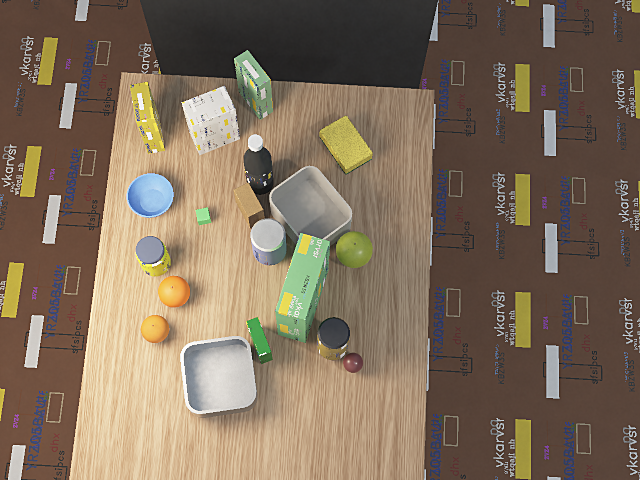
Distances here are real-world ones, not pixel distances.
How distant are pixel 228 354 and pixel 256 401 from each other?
0.12 meters

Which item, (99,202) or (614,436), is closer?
(614,436)

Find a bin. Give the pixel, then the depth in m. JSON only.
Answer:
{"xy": [310, 206], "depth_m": 2.356}

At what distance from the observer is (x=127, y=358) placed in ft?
7.38

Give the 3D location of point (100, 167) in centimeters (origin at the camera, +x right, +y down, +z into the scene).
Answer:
(-64.9, -21.4, 312.6)

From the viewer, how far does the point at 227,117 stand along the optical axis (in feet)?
7.47

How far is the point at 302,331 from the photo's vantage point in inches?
85.32

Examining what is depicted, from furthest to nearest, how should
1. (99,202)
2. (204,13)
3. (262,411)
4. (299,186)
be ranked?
1. (99,202)
2. (204,13)
3. (299,186)
4. (262,411)

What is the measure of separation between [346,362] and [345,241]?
0.26 metres

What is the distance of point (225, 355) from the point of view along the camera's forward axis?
2250mm

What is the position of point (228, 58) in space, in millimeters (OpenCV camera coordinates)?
(-256, -507, 2954)

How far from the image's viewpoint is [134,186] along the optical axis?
7.686 ft

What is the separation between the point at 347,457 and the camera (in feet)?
7.18

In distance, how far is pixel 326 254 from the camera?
212.1 centimetres

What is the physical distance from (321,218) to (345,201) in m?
0.09

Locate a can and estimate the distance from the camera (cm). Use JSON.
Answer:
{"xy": [333, 338], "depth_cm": 214.2}

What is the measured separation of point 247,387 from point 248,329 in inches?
4.82

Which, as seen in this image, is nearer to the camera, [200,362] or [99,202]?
[200,362]

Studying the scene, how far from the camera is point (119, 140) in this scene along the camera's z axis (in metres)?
2.40
